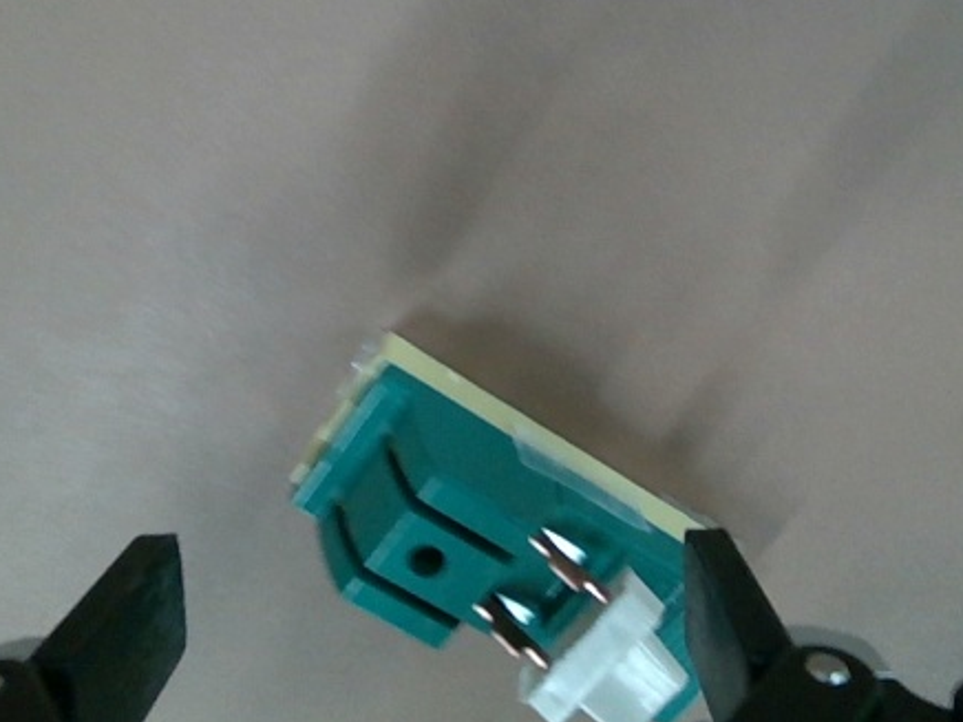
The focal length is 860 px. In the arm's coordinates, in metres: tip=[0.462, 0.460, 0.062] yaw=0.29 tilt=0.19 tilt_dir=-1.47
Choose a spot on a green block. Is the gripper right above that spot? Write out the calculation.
Green block: pixel (487, 533)
Spot straight below the gripper: (445, 472)
Gap right in the image ≈ 0.009 m
Gap up in the image ≈ -0.015 m
Image right, in the arm's axes = (cos(yaw), sin(yaw)) = (cos(0.29), sin(0.29)) = (0.958, 0.286)
Image up, in the arm's axes = (-sin(yaw), cos(yaw)) = (-0.286, 0.958)
Move = gap right × image right + gap up × image up = 0.009 × (0.958, 0.286) + (-0.015) × (-0.286, 0.958) = (0.013, -0.012) m
Target = tip + move = (0.462, 0.460) + (0.013, -0.012) = (0.475, 0.448) m
Distance to move = √(0.013² + (-0.012)²) = 0.018 m
Lined up (within 0.02 m)? 0.018 < 0.02, so yes
